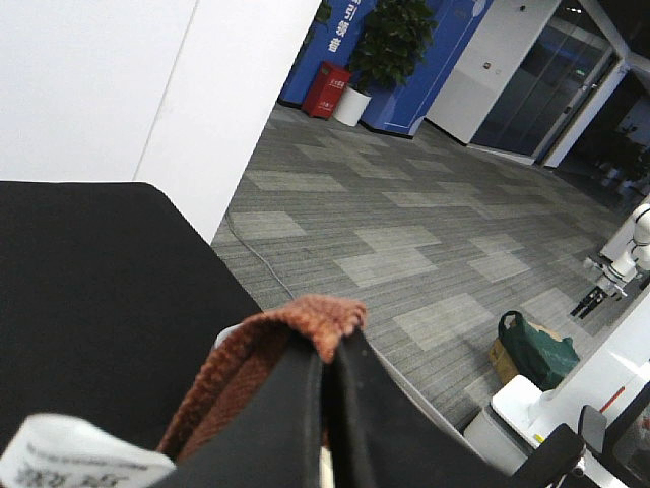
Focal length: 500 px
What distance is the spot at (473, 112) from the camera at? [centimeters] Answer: 668.1
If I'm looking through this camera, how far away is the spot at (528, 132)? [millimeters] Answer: 7397
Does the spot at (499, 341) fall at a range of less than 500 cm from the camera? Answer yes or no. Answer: yes
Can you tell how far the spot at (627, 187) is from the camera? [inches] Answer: 288.0
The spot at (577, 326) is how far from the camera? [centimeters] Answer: 361.6
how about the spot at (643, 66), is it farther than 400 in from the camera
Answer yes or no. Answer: no
